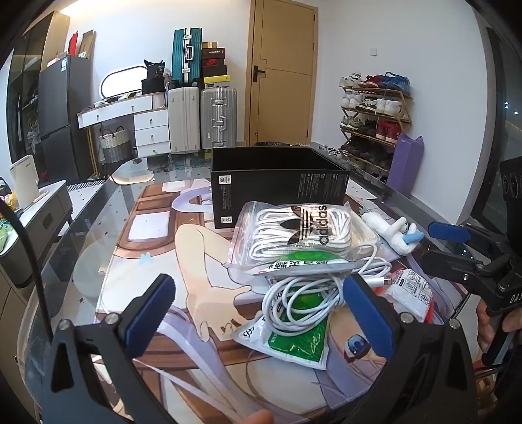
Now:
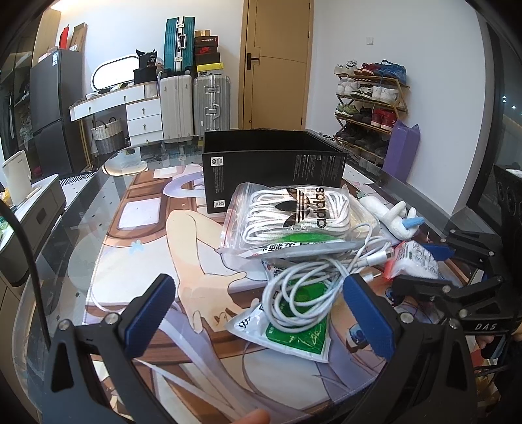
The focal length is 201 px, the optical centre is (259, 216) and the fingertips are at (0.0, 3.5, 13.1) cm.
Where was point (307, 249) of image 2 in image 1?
[311, 268]
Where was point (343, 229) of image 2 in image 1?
[344, 245]
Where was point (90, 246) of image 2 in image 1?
[95, 253]
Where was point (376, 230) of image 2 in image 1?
[377, 248]
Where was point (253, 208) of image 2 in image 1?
[260, 226]
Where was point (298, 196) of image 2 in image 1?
[301, 214]
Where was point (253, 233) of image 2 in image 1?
[259, 250]
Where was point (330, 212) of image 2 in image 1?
[333, 229]
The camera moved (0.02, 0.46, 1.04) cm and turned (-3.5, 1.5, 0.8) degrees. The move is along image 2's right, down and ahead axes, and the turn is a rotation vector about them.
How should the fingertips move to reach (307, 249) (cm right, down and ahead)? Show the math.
Match in image 1: (311, 268)
Lens distortion: small
With the camera's turn undone = (311, 268) rotated by (3.5, -1.5, -0.8) degrees = (305, 254)
Shift in y = 254 - 249 = 5 px, too small to triangulate
Estimated depth: about 13.3 cm
Right of the camera = (x - centre x) * depth / focal length = (307 - 259) * 13.3 / 201 = 3.2 cm
Down from the camera = (y - centre y) * depth / focal length = (249 - 216) * 13.3 / 201 = 2.2 cm
Offset = (right, down, depth) - fingertips = (3.2, 2.2, 13.3) - (0.0, 3.5, 13.1) = (3.2, -1.3, 0.2) cm
Between the fingers? maybe
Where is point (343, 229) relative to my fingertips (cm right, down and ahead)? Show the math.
Match in image 1: (344, 245)
Lens distortion: small
With the camera's turn undone = (344, 245) rotated by (3.5, -1.5, -0.8) degrees = (338, 231)
Shift in x = 338 - 343 = -5 px, too small to triangulate
Estimated depth: about 15.9 cm
Right of the camera: about 7.0 cm
Down from the camera: about 1.1 cm
Offset = (right, down, depth) - fingertips = (7.0, 1.1, 15.9) - (0.0, 3.5, 13.1) = (7.0, -2.4, 2.8) cm
Between the fingers? no
